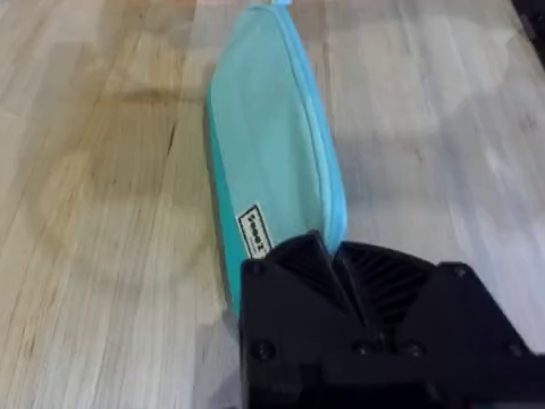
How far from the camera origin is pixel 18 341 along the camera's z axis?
8.89 inches

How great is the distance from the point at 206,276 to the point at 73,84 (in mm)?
200

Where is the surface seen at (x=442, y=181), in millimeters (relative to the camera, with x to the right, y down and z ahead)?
(139, -19, 357)

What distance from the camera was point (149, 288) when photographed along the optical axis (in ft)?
0.847

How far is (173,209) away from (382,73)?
25.3cm

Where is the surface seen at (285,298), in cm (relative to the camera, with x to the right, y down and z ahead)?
(0.4, 2.9, 12.8)

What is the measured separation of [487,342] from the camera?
111 mm

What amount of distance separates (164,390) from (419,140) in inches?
11.39

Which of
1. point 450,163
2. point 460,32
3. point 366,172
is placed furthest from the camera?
point 460,32

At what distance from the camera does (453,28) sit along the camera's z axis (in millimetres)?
477

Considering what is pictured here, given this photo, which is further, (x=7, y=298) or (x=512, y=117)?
(x=512, y=117)

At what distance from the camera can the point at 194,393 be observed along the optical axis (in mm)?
233

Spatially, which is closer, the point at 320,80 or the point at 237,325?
the point at 237,325

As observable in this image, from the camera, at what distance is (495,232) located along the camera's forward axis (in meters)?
0.340

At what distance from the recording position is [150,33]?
380mm

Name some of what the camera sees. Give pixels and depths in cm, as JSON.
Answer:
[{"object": "bag", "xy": [270, 135], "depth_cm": 21.9}]

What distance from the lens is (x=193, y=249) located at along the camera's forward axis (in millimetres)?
278

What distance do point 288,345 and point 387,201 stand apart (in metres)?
0.243
